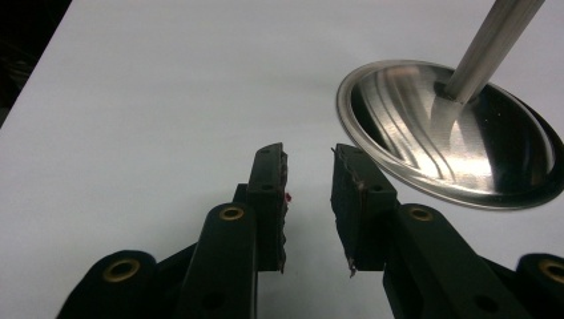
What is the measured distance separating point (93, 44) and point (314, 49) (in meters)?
0.17

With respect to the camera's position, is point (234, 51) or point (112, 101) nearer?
point (112, 101)

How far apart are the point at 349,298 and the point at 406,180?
7.0 cm

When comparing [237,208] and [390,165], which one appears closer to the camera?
[237,208]

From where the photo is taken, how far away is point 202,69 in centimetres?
20.9

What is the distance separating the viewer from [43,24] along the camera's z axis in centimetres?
102.9

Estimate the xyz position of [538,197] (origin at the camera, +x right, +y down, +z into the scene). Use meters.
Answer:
(0.134, 0.020, 0.149)

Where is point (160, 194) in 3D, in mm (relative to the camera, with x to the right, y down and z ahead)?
(-56, 17, 135)

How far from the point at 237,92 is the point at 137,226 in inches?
4.21

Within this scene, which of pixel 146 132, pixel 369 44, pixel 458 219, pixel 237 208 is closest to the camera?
pixel 237 208

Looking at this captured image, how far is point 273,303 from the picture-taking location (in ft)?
0.35

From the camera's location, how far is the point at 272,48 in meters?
0.24

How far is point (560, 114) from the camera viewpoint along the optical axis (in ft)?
0.68

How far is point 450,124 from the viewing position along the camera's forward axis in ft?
0.57

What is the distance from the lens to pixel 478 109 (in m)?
0.18

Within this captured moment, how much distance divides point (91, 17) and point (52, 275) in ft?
0.77

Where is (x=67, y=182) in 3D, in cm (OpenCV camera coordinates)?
(-10.1, 1.1, 13.5)

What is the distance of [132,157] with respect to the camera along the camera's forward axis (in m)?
0.15

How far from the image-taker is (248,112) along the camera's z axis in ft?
0.59

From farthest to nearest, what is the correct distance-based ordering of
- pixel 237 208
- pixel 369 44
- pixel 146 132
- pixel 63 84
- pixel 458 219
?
pixel 369 44
pixel 63 84
pixel 146 132
pixel 458 219
pixel 237 208

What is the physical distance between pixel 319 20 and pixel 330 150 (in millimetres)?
179

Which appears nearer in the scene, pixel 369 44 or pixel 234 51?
pixel 234 51

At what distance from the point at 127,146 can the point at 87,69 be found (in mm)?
87
